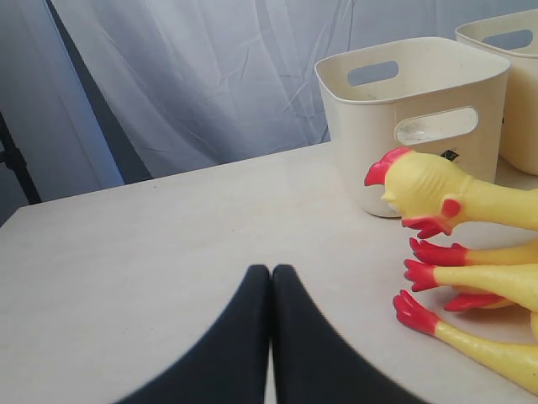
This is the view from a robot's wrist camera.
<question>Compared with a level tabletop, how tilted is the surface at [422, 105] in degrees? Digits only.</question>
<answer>85</answer>
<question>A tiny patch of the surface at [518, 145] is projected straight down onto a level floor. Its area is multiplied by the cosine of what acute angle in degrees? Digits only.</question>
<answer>84</answer>
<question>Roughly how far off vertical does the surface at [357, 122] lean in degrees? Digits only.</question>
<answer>6</answer>
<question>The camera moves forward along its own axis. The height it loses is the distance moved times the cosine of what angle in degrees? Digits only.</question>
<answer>60</answer>
